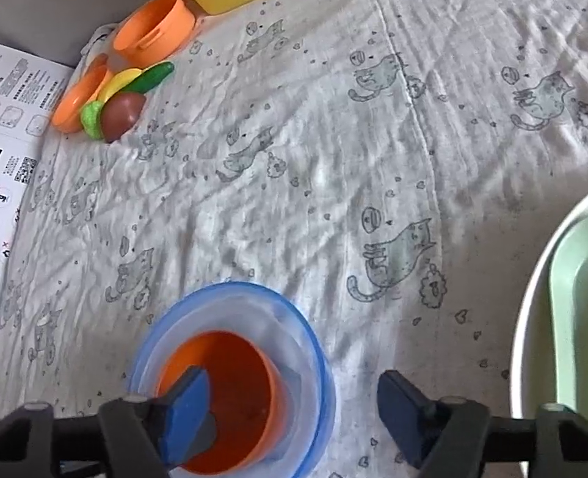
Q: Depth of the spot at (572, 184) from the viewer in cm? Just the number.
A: 18.8
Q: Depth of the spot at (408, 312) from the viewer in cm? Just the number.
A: 20.2
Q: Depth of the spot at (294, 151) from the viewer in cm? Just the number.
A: 28.2
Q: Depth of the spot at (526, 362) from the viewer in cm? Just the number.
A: 15.1
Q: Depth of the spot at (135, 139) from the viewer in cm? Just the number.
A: 38.2
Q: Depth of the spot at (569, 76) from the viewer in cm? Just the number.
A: 21.4
